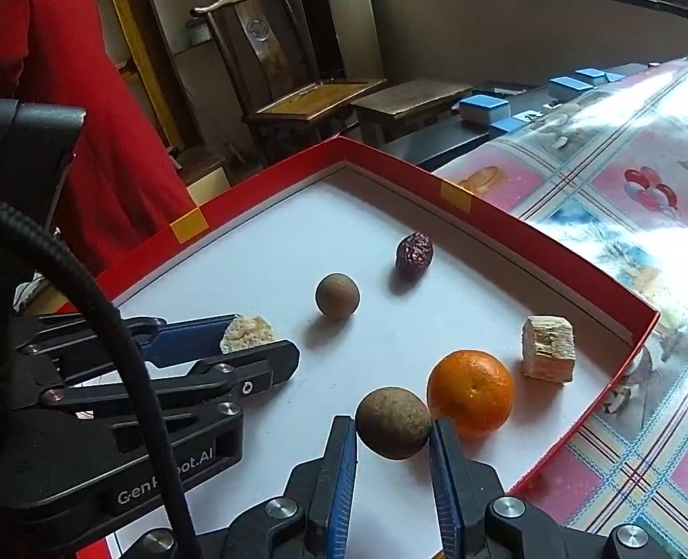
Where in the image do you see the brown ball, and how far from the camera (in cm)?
(392, 422), 11.2 cm

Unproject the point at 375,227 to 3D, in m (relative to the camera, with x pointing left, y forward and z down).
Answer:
(-0.020, 0.258, -0.033)

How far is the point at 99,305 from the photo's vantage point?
0.048 metres

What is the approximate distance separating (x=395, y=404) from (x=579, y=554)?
68 millimetres

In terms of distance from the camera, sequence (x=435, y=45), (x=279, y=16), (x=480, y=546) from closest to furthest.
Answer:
1. (x=480, y=546)
2. (x=279, y=16)
3. (x=435, y=45)

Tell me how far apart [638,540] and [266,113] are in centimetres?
160.9

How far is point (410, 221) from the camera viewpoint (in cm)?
25.6

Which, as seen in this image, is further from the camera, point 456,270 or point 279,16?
point 279,16

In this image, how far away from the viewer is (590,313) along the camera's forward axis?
6.93 inches

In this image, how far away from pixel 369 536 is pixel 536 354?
0.096 m

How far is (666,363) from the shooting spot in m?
0.152

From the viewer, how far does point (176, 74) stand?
1.556m

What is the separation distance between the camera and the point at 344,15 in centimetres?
151.6

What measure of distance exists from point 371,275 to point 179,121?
1.847m

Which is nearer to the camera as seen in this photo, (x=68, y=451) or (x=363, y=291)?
(x=68, y=451)

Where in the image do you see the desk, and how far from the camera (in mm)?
(678, 202), 222 mm

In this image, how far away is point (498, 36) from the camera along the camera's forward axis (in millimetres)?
1279

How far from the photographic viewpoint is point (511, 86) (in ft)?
3.903

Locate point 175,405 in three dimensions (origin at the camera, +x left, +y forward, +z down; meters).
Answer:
(0.054, 0.116, 0.038)
